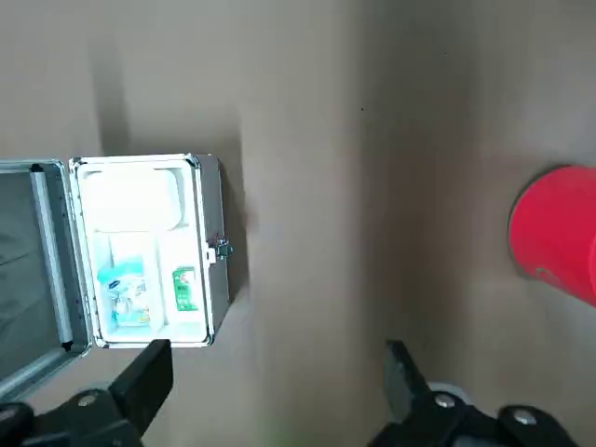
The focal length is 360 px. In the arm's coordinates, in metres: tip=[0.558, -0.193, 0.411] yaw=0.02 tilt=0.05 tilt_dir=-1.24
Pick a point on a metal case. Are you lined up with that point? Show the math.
Metal case: pixel (141, 251)
Spot straight below the gripper: (294, 215)
Error right in the image ≈ -0.207 m
Error up in the image ≈ -0.035 m
Image right, in the arm's axes = (cos(yaw), sin(yaw)) = (cos(0.02), sin(0.02)) = (1.000, 0.020)
Image up, in the arm's axes = (-sin(yaw), cos(yaw)) = (-0.020, 1.000)
Move = error right × image right + error up × image up = -0.207 × (1.000, 0.020) + (-0.035) × (-0.020, 1.000) = (-0.206, -0.039) m
New position = tip + move = (0.558, -0.193) + (-0.206, -0.039) = (0.352, -0.232) m
Length of the move = √((-0.206)² + (-0.039)²) = 0.210 m
Lined up (within 0.02 m)? 0.210 ≥ 0.02, so no
